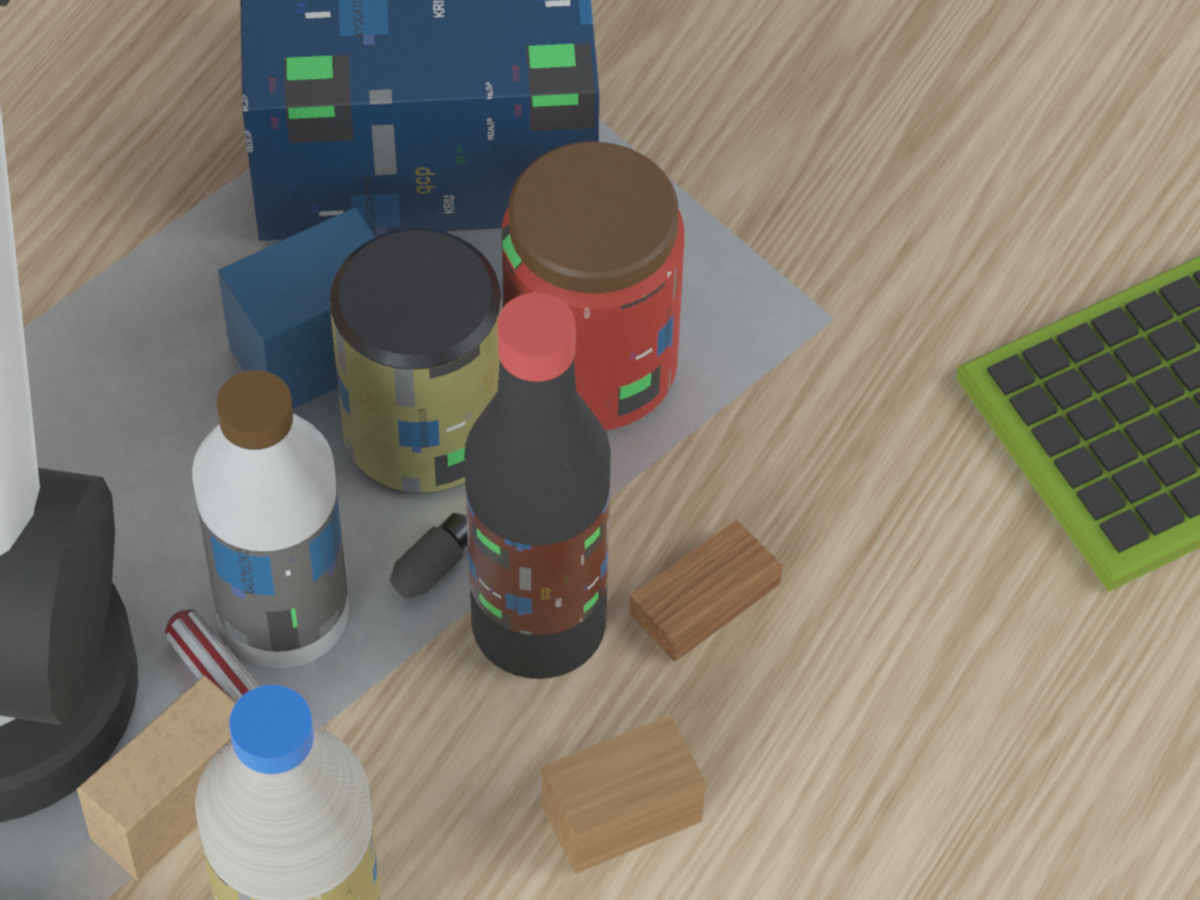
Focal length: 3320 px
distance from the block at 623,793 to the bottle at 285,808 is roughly 0.20 m
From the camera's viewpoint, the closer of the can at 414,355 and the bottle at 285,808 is the bottle.
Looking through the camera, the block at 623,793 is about 1.38 m away.
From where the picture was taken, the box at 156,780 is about 1.37 m away.
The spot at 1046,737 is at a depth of 1.44 m.
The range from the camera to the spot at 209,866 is 1.27 m.
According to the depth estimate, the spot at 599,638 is 1.46 m from the camera.
